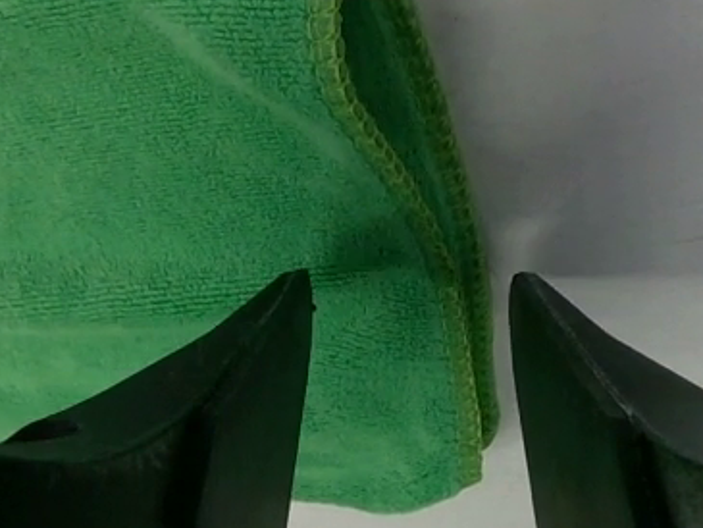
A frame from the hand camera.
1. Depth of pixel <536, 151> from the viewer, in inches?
5.3 in
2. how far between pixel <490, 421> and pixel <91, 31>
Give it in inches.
4.6 in
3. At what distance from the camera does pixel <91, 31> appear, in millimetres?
139 mm
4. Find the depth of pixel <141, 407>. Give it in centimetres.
8.5 cm
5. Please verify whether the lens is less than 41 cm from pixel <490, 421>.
yes
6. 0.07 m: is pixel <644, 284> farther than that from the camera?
yes
